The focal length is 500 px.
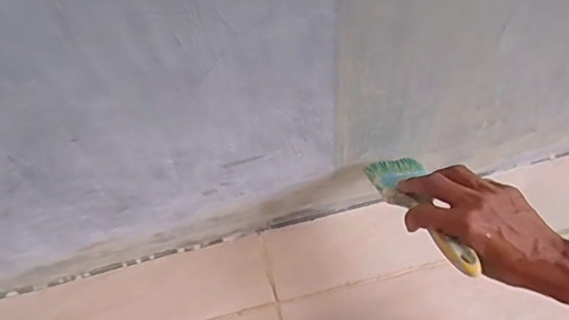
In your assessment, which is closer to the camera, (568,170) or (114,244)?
(114,244)

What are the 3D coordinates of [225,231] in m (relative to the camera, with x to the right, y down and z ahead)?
(-0.078, 0.094, 0.663)

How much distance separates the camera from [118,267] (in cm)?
65.8

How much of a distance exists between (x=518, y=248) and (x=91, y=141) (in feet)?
1.28

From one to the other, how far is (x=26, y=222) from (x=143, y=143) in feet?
0.56

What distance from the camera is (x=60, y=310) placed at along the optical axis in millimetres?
631

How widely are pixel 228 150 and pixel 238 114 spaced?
5.9 centimetres

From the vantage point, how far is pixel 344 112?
0.52 metres

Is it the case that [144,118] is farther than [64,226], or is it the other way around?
[64,226]

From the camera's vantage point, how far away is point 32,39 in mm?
354

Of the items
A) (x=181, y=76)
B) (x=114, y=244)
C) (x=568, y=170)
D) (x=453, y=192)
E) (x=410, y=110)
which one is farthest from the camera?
(x=568, y=170)

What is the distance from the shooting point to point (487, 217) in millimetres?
436

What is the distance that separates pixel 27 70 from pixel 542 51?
47.4 cm

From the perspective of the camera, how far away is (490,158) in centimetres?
67.4

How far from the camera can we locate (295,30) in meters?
0.41

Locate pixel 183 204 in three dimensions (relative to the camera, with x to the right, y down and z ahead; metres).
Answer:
(-0.118, 0.052, 0.587)

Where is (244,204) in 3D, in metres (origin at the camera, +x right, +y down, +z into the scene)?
(-0.049, 0.055, 0.624)

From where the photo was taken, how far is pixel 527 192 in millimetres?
705

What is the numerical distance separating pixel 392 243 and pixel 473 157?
15.6 cm

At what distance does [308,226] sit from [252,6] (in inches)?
14.02

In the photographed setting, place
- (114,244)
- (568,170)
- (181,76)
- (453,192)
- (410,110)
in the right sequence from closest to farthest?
(181,76)
(453,192)
(410,110)
(114,244)
(568,170)

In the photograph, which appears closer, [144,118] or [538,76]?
[144,118]

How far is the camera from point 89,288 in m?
0.65
